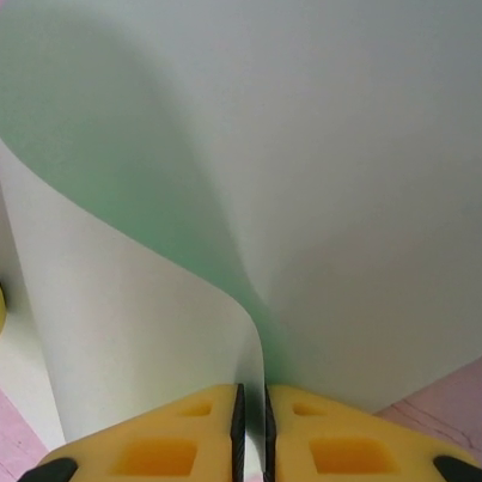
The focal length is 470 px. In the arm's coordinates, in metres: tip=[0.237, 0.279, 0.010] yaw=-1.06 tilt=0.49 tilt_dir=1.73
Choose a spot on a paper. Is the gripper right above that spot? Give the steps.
Paper: at (347, 146)
Where the gripper would land: (254, 406)
Gap right in the picture ≈ 0.017 m
Gap up in the picture ≈ 0.052 m
Picture right, in the arm's axes = (cos(yaw), sin(yaw)) = (cos(-1.06), sin(-1.06)) = (0.489, -0.872)
Picture up, in the arm's axes = (-sin(yaw), cos(yaw)) = (0.872, 0.489)
Move = gap right * picture right + gap up * picture up = 0.017 * (0.489, -0.872) + 0.052 * (0.872, 0.489) = (0.054, 0.011) m
New position = tip + move = (0.237, 0.279) + (0.054, 0.011) = (0.291, 0.290) m
Distance to move = sqrt(0.054^2 + 0.011^2) = 0.055 m
Lined up (within 0.02 m)? 0.055 >= 0.02, so no
